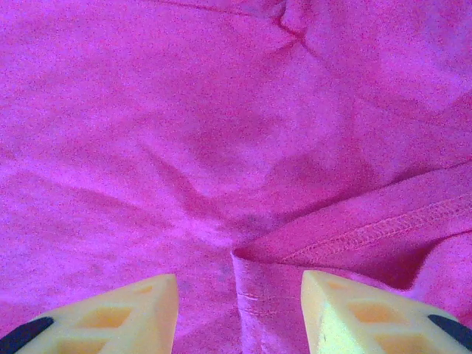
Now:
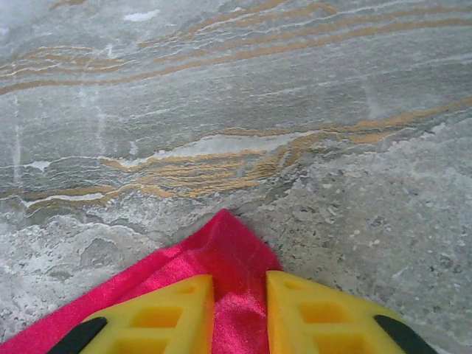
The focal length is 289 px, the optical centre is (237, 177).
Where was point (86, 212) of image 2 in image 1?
out of view
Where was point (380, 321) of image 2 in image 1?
on the gripper
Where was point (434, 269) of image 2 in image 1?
out of view
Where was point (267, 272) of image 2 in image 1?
on the gripper
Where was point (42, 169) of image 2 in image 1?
out of view
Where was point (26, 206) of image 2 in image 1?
out of view
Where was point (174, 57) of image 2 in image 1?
out of view
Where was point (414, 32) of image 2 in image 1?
out of view
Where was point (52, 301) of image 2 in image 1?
out of view
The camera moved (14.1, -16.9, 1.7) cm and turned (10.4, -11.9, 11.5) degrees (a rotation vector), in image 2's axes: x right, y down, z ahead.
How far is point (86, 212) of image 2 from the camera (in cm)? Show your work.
Match in image 1: out of view, so can't triangulate
Depth ≈ 11.0 cm
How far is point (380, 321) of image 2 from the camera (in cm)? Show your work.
Match in image 1: it moves with the camera, so can't triangulate
Depth ≈ 6.1 cm
